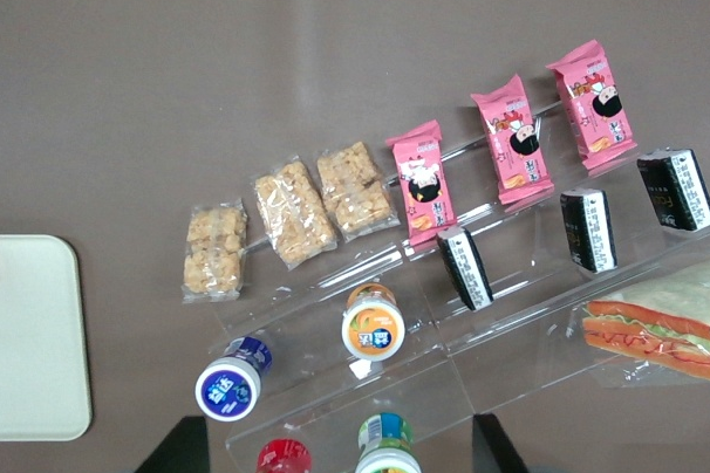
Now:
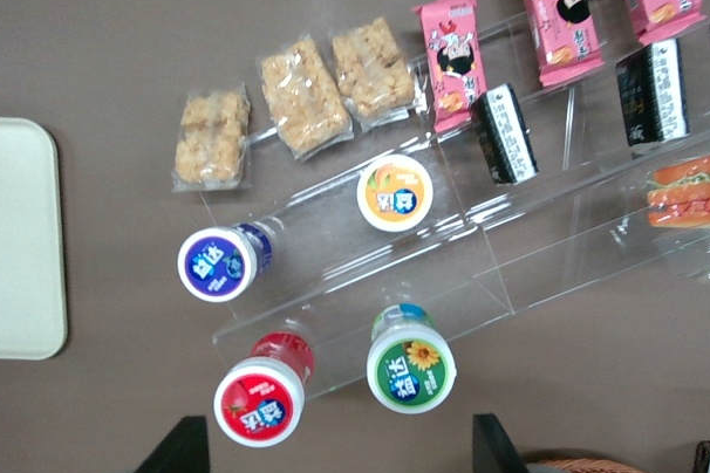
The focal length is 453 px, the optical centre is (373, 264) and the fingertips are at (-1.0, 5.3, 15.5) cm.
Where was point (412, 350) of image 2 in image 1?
out of view
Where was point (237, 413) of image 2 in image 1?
out of view
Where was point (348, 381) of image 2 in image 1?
out of view
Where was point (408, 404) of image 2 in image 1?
out of view
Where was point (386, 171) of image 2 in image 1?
[365, 315]
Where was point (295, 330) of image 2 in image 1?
[294, 435]
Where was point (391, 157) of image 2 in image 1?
[369, 301]
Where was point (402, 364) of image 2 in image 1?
out of view
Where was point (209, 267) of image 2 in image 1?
[221, 394]
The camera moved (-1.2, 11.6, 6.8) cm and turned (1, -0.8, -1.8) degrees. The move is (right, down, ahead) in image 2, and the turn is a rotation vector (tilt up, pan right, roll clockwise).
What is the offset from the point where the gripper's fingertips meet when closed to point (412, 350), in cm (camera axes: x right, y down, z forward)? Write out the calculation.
In image 1: out of view, so can't triangulate
Depth by eye ≈ 27.5 cm
Right of the camera = (x - centre x) * depth / focal length = (412 - 373) * 27.5 / 453 = 2.4 cm
Down from the camera = (y - centre y) * depth / focal length = (350 - 264) * 27.5 / 453 = 5.2 cm
From the fingertips = (right, down, depth) - fingertips = (2.4, 5.2, 27.5) - (-1.0, 5.3, 15.5) = (3.4, -0.1, 12.0) cm
Between the fingers? no
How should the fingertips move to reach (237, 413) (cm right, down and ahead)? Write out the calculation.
In image 1: out of view, so can't triangulate
Depth by eye ≈ 28.0 cm
Right of the camera = (x - centre x) * depth / focal length = (237 - 373) * 28.0 / 453 = -8.4 cm
Down from the camera = (y - centre y) * depth / focal length = (413 - 264) * 28.0 / 453 = 9.2 cm
From the fingertips = (right, down, depth) - fingertips = (-8.4, 9.2, 28.0) - (-1.0, 5.3, 15.5) = (-7.4, 3.9, 12.5) cm
Between the fingers? no
